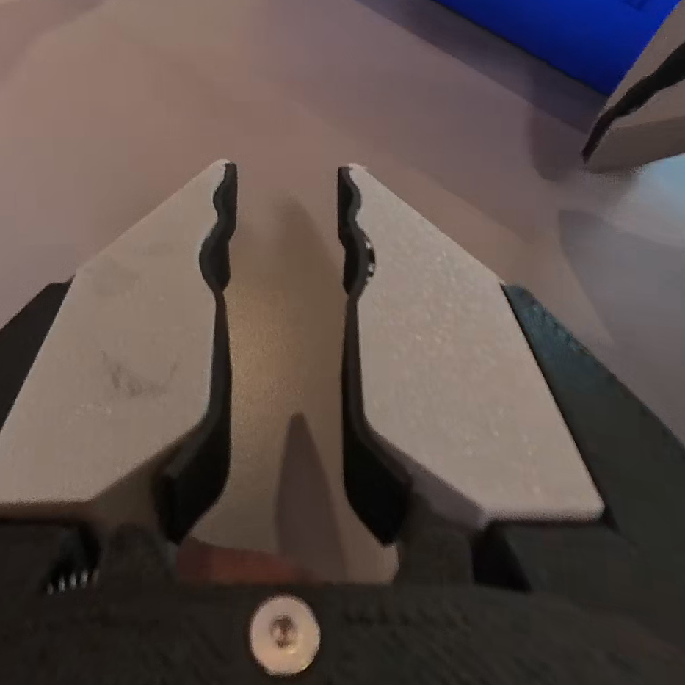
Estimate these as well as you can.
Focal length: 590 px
What's the camera's distance to the spot at [222, 537]? (in cm) Return JSON.
=> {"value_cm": 17.9}
What's the camera's distance to the spot at [40, 70]? (in cm) Return JSON.
=> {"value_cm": 24.1}
What's the camera's distance to the spot at [488, 672]? (in cm) Return JSON.
=> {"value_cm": 5.6}
What's the camera's distance to the spot at [187, 376]? (in cm) Return JSON.
=> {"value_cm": 7.9}
What's the camera's distance to the spot at [410, 501]? (in cm) Return JSON.
=> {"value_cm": 7.5}
What's the camera's distance to the spot at [43, 77]? (in cm) Return JSON.
=> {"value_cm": 23.9}
